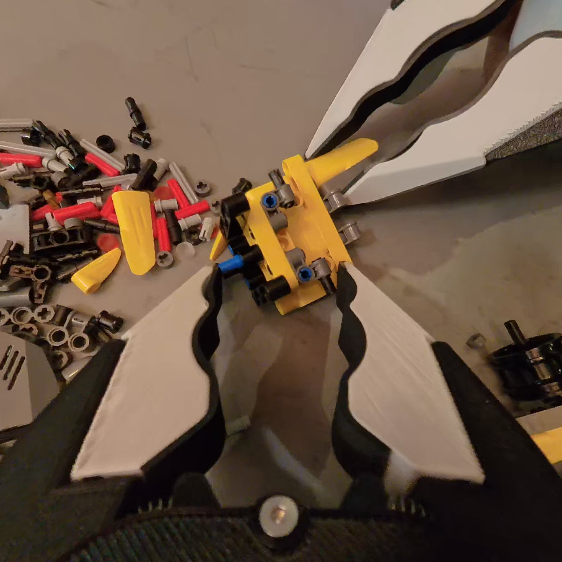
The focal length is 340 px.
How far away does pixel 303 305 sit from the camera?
0.149 m

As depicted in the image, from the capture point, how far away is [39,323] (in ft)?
0.450

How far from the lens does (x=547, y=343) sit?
5.37 inches

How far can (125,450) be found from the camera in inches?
2.49

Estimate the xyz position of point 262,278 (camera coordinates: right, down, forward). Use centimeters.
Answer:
(-0.8, 0.0, 14.7)

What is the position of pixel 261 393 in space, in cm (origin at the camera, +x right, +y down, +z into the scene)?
(-0.8, 4.9, 14.2)

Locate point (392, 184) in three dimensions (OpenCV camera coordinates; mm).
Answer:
(49, -42, 151)

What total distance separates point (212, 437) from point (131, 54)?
20.1 cm

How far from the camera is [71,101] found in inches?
6.76

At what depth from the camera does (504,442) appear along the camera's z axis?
0.065 metres

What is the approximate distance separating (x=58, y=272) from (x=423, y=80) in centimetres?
19.2

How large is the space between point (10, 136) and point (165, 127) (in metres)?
0.069

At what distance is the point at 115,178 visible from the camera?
158 millimetres

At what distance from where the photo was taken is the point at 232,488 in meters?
0.129

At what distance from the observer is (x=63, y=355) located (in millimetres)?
133

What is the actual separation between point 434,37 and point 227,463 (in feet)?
0.606

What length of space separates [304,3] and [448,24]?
0.399ft
